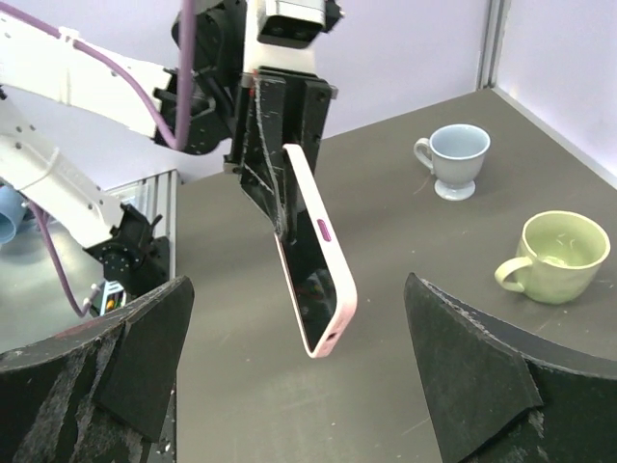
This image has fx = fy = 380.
the thin pink-rimmed phone distance from lens = 22.8 centimetres
side offset the thin pink-rimmed phone = right by 1.1 centimetres
